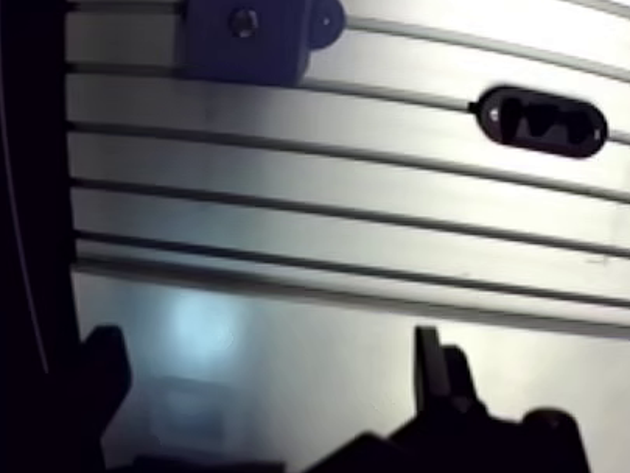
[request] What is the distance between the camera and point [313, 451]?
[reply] 58.5 cm
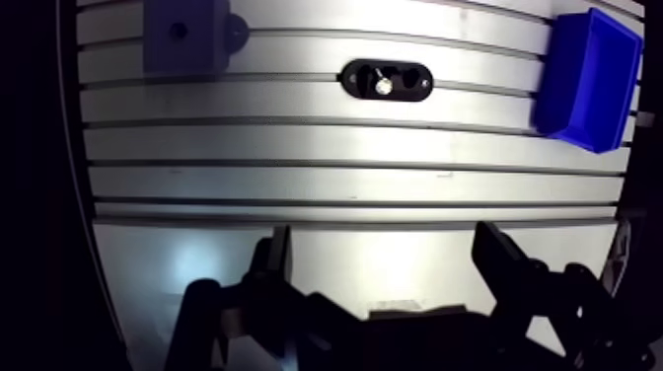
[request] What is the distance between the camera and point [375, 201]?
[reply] 46.4 cm
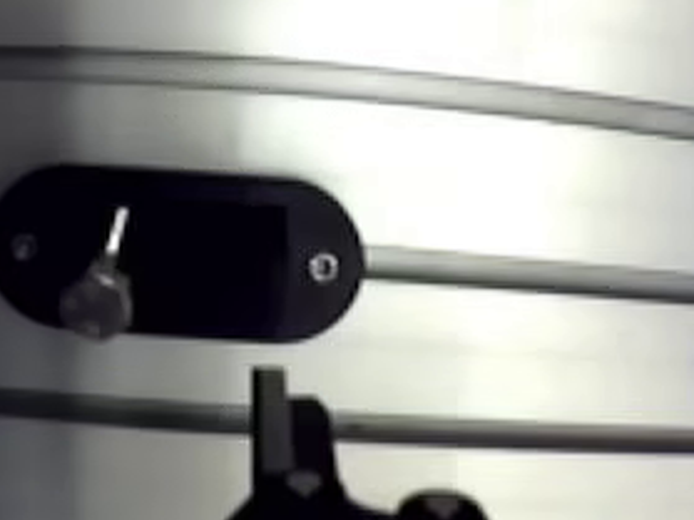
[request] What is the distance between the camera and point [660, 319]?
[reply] 28.4 cm
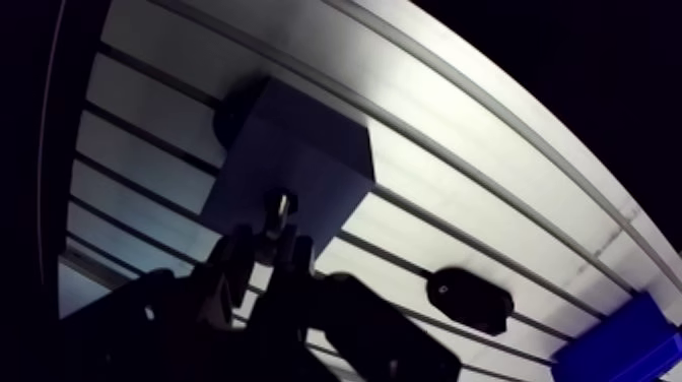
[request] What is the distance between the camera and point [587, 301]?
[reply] 36.4 cm
